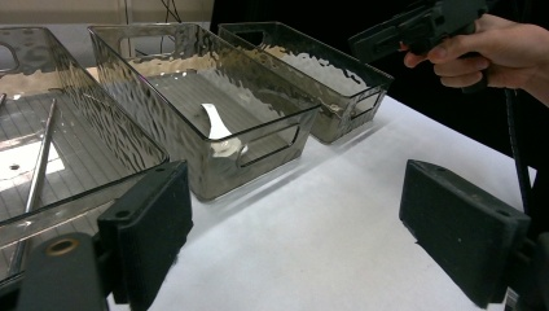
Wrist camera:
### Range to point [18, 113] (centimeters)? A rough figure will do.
Looks like 30 cm.

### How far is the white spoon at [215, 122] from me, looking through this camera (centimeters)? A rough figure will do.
Close to 35 cm.

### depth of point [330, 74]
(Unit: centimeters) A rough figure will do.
That's 51 cm.

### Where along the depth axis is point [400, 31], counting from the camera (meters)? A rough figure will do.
It's 0.27 m away.

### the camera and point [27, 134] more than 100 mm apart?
Yep

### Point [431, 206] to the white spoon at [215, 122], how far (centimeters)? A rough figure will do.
29 cm

